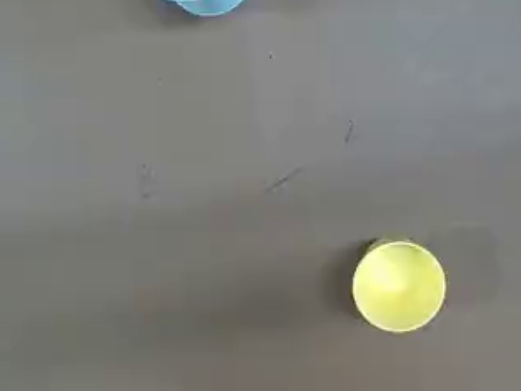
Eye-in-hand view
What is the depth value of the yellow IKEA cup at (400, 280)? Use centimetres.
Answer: Seen from the camera, the yellow IKEA cup at (400, 280) lies at a depth of 54.0 centimetres.
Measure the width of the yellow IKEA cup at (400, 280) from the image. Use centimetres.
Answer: A grasp on the yellow IKEA cup at (400, 280) requires a jaw opening of about 7.7 centimetres.
